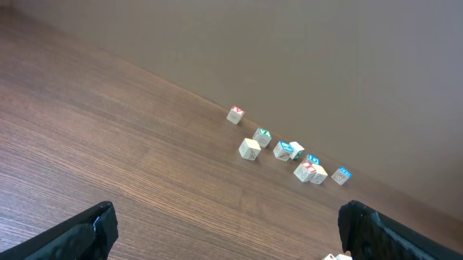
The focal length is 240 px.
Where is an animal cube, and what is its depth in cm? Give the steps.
Position in the image: (249, 148)
Opposite edges: (243, 158), (255, 140)
Size in pixels = sqrt((255 - 243)^2 + (158 - 140)^2) = 22 px
Actual size ≈ 4.2 cm
Depth = focal length * actual size / size in pixels = 240 * 4.2 / 22 = 45.8 cm
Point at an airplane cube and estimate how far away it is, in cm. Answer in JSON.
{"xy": [236, 112], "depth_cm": 56.5}
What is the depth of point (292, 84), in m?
0.59
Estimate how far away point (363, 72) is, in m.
0.56
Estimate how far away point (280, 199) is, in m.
0.41
